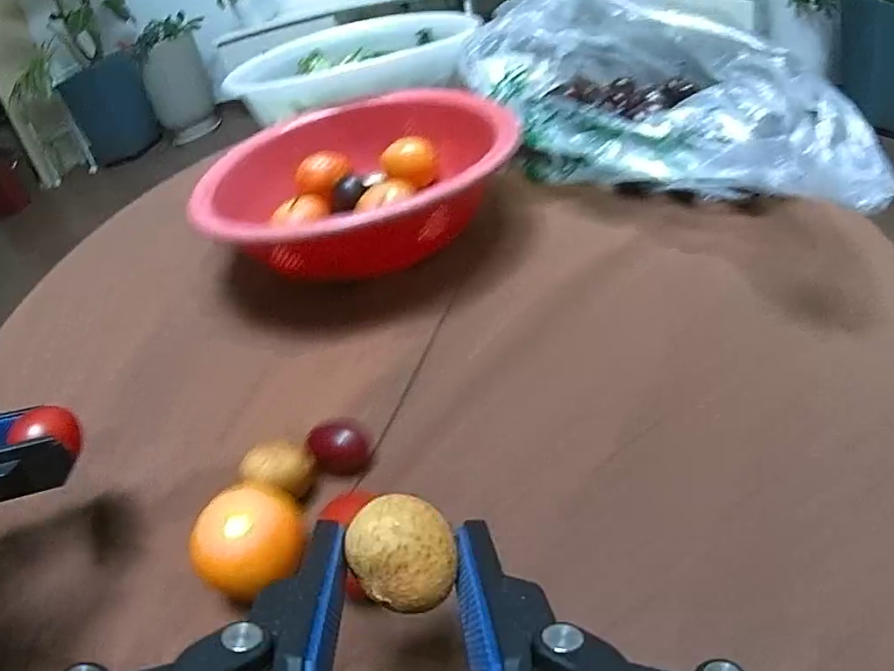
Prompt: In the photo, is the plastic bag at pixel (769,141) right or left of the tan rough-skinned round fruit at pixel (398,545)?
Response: Right

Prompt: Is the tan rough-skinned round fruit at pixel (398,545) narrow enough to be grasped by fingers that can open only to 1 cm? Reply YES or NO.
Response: NO

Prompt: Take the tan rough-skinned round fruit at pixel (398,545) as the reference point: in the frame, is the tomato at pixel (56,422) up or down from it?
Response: Up

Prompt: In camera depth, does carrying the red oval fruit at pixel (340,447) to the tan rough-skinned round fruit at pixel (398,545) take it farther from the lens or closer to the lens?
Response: Closer

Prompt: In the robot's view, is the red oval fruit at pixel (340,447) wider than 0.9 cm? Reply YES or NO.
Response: YES

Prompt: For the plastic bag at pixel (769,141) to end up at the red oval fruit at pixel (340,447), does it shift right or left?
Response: Left

